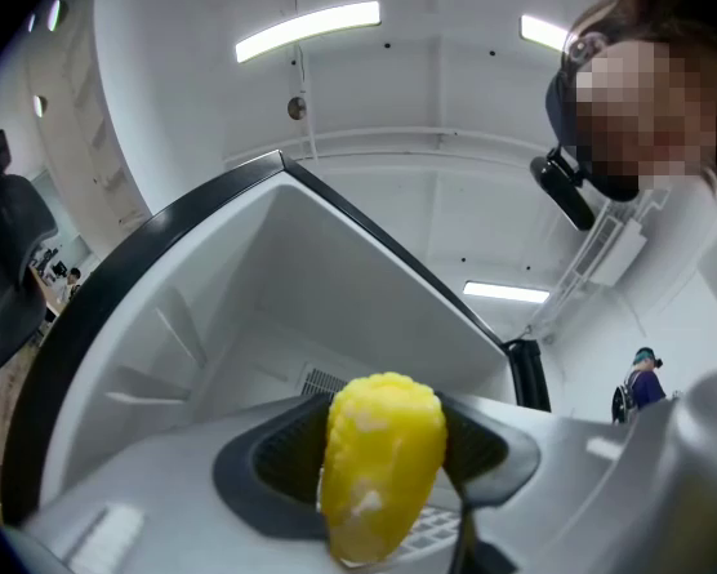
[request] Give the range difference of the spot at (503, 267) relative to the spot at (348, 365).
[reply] 210 cm
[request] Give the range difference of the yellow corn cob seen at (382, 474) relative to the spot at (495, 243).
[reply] -217 cm
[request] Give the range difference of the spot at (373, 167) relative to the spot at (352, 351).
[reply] 163 cm
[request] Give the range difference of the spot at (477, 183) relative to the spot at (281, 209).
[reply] 169 cm
